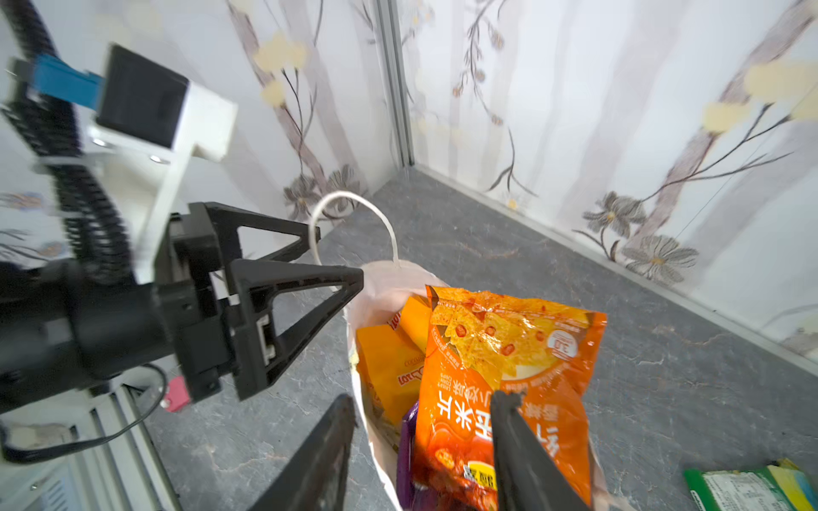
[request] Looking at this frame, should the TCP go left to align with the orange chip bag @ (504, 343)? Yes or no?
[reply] No
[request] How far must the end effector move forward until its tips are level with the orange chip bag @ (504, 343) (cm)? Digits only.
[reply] 9.8
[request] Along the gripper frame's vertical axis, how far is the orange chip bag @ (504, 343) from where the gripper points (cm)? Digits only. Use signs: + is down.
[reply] 7.0
